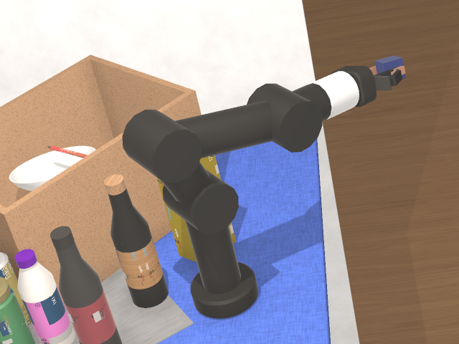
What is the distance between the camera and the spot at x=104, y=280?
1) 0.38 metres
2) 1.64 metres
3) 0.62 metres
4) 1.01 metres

2

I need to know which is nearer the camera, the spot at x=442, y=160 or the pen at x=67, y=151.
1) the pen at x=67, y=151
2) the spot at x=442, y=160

1

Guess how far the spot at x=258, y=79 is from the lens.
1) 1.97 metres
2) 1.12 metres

1

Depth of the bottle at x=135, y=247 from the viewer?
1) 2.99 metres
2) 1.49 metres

2

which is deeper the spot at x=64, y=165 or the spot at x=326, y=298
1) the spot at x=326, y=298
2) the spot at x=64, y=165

2

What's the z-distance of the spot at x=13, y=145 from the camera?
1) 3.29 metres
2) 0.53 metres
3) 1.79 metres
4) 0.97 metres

3

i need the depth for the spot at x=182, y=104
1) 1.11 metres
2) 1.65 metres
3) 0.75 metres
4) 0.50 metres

2

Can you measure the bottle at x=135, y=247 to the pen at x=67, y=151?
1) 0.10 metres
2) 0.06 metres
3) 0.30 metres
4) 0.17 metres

3

